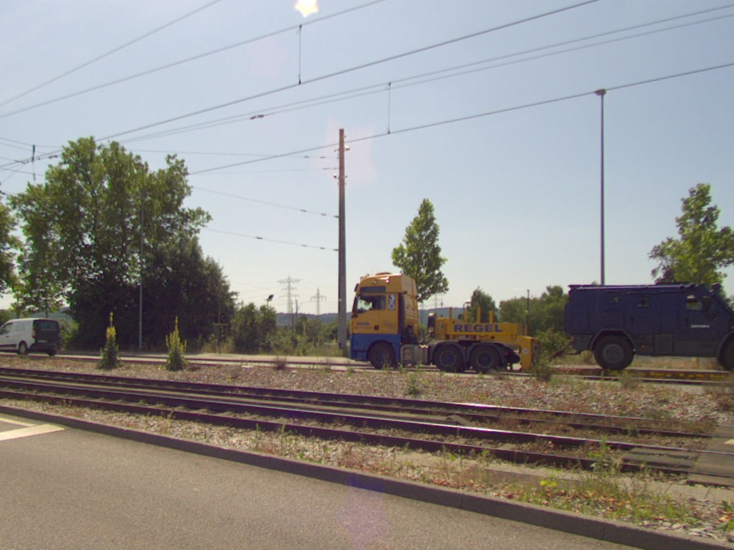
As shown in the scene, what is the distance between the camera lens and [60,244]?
133 ft

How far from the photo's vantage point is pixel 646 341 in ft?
73.8

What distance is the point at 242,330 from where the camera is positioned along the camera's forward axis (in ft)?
124

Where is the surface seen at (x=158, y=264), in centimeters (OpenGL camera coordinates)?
(-1342, 72, -4001)

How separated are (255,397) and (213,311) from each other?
2893cm

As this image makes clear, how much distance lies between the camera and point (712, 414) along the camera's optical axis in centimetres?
1142

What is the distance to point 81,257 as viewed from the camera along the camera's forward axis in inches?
1594

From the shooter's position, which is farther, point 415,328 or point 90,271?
point 90,271

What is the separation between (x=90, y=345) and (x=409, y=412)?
119 ft

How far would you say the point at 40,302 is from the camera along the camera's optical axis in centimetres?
4641

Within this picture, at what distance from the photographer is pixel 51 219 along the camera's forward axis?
138ft

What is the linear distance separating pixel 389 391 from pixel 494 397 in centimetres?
239

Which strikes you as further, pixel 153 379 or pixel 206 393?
pixel 153 379

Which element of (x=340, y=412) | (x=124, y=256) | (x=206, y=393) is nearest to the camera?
(x=340, y=412)

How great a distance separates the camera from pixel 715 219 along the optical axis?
30405mm

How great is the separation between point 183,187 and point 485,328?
2925cm

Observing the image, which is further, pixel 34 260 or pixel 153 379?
pixel 34 260

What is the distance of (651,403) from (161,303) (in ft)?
106

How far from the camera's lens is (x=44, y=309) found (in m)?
46.3

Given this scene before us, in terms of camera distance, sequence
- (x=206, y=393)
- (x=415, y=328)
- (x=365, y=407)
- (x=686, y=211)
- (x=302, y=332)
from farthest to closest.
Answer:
1. (x=302, y=332)
2. (x=686, y=211)
3. (x=415, y=328)
4. (x=206, y=393)
5. (x=365, y=407)

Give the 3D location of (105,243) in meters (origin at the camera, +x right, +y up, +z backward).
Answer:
(-17.92, 2.15, -42.39)

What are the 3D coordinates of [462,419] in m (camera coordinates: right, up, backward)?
(1.47, -2.20, -10.26)

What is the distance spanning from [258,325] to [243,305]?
56.8 inches
